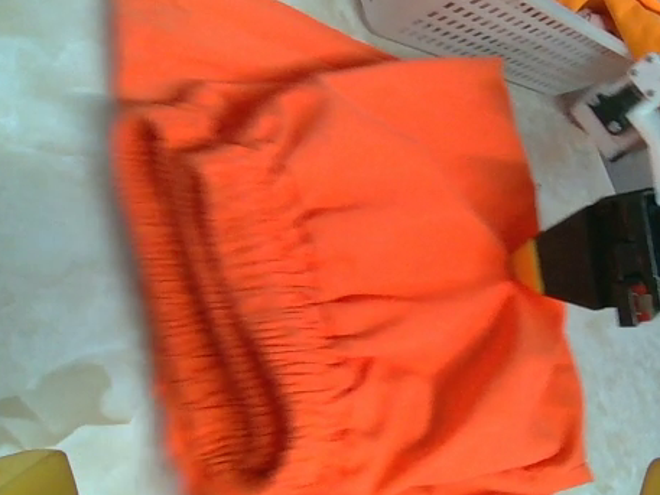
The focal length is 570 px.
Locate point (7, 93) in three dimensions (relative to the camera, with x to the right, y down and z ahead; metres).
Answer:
(-0.131, -0.062, 0.237)

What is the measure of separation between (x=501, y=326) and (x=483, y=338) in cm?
1.7

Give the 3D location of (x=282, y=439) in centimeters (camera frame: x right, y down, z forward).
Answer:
(-1.7, 6.9, 20.2)

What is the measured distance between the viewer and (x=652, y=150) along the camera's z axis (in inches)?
11.67

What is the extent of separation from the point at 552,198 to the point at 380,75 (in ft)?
0.87

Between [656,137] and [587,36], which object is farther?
[587,36]

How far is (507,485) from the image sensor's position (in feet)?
0.94

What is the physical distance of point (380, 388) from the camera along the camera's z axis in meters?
0.25

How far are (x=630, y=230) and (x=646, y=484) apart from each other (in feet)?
0.71

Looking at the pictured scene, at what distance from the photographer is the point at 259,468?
0.20m

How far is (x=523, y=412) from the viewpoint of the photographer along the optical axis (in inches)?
11.60

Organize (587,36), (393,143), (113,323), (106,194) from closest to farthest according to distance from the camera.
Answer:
(113,323) → (106,194) → (393,143) → (587,36)

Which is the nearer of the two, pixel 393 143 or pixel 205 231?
pixel 205 231

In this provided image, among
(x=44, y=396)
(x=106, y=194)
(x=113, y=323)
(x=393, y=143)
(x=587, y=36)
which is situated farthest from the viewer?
(x=587, y=36)

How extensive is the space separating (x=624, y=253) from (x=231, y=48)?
0.23 meters

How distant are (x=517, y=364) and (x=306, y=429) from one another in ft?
0.48

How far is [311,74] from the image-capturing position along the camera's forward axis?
32.5cm

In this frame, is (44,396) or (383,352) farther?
(383,352)

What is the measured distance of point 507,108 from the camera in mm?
375

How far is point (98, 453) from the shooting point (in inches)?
8.04

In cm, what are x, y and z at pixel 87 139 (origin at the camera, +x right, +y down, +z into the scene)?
(-10.4, -4.6, 25.1)

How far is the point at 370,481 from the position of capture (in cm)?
23.2

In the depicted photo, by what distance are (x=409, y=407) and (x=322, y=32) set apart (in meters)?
0.22
